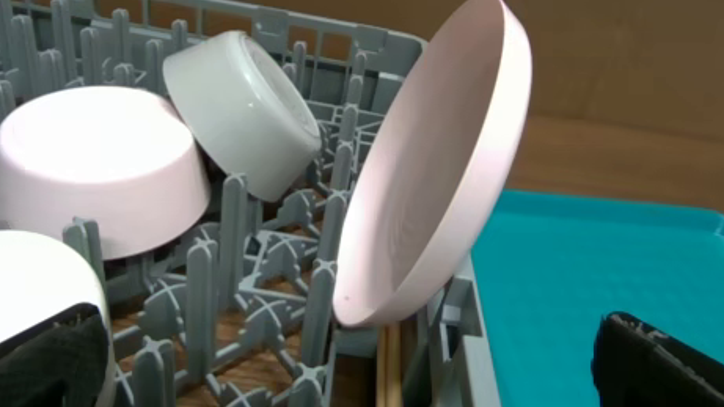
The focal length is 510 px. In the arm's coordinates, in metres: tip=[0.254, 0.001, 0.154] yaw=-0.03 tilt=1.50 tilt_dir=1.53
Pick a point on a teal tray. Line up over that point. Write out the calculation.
Teal tray: at (633, 278)
Going straight down, the gripper lands: below the image
Gap right in the image: about 0.245 m
Gap up in the image: about 0.219 m
Image right, in the arm's axes = (cos(yaw), sin(yaw)) = (cos(-0.03), sin(-0.03)) = (1.000, -0.030)
Image up, in the arm's axes = (-sin(yaw), cos(yaw)) = (0.030, 1.000)
Move = gap right * image right + gap up * image up = 0.245 * (1.000, -0.030) + 0.219 * (0.030, 1.000) = (0.252, 0.212) m
Target = tip + move = (0.254, 0.001) + (0.252, 0.212) = (0.506, 0.213) m
Distance to move = sqrt(0.252^2 + 0.212^2) = 0.329 m
Lined up to begin with (within 0.02 m)? 0.329 >= 0.02, so no
